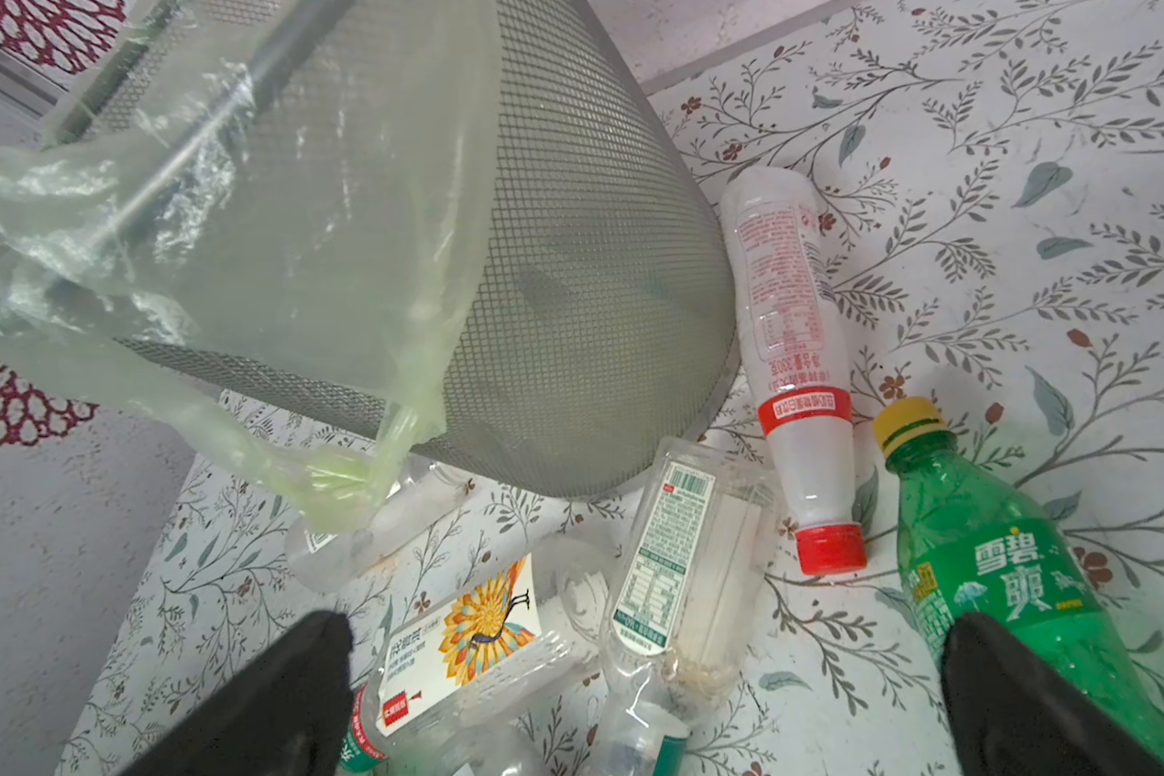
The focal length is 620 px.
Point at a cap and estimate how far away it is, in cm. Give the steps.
Position in the image: (831, 547)
Opposite edges: (798, 554), (864, 544)
Size in the image = sqrt((864 - 798)**2 + (554 - 544)**2) = 67 px
Actual size ~ 2.9 cm
Distance from the camera = focal length * actual size / size in the image = 620 * 2.9 / 67 = 26.8 cm
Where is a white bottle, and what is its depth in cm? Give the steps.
Position in the image: (788, 318)
Opposite edges: (759, 166), (835, 572)
Size in the image = sqrt((835 - 759)**2 + (572 - 166)**2) = 413 px
Actual size ~ 20.1 cm
Distance from the camera = focal length * actual size / size in the image = 620 * 20.1 / 413 = 30.2 cm
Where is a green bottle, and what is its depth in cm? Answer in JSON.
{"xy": [983, 554], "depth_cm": 21.8}
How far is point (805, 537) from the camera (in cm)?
28.2
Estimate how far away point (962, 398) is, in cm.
30.2
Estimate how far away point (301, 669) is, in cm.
8.2
